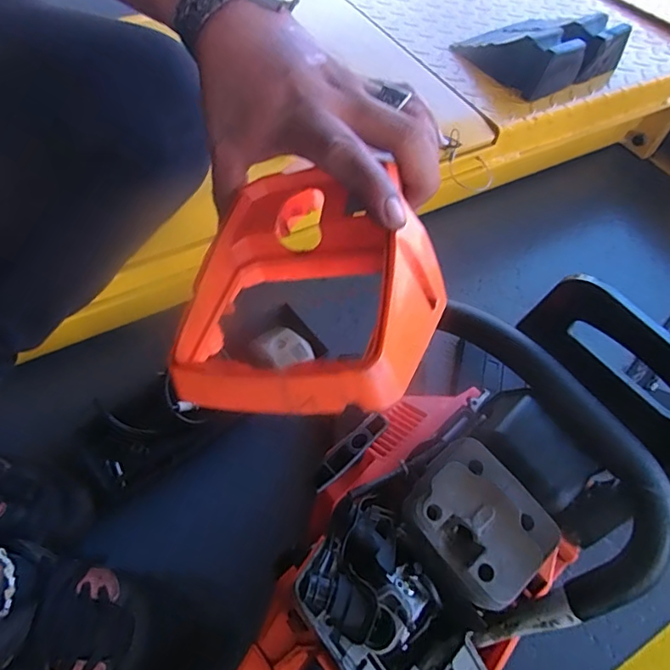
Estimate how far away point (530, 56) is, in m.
0.691
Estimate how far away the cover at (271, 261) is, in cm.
24.8
